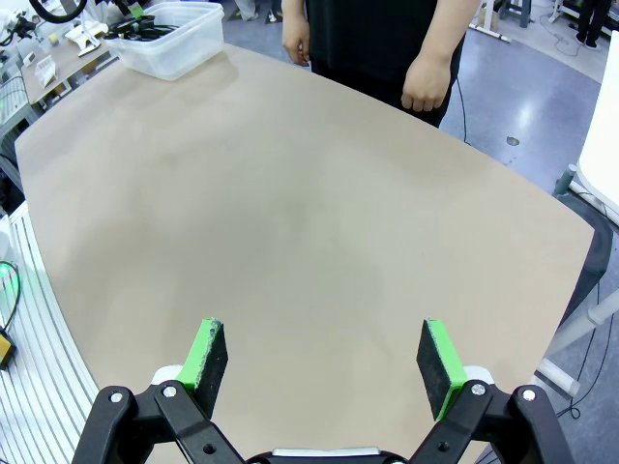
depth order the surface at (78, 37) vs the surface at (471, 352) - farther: the surface at (78, 37)
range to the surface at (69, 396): 478 mm
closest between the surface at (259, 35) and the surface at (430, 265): the surface at (430, 265)
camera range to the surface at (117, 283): 422 mm
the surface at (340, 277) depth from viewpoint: 393 mm
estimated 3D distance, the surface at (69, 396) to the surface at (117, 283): 288 mm
